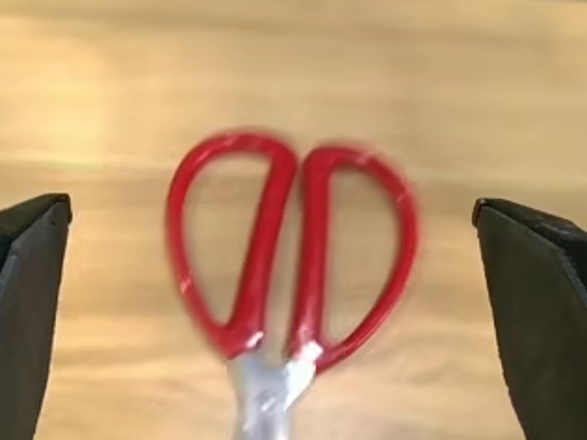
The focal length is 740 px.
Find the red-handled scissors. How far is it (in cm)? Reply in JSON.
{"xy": [266, 387], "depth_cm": 23.5}
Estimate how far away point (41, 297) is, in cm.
11.0
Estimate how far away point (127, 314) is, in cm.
24.5
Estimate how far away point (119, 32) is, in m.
0.304
